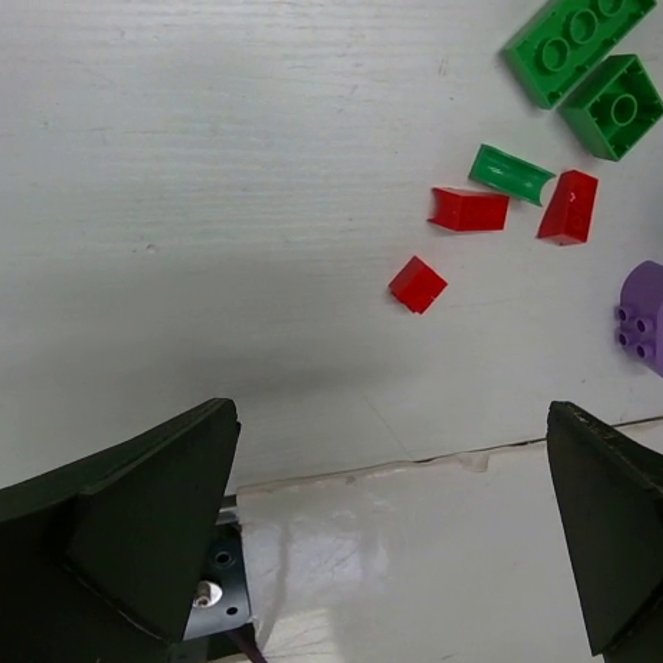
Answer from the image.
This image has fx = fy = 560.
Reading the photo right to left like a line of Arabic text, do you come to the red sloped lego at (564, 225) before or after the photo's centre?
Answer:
before
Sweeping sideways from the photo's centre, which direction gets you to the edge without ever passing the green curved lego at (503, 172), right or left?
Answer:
left
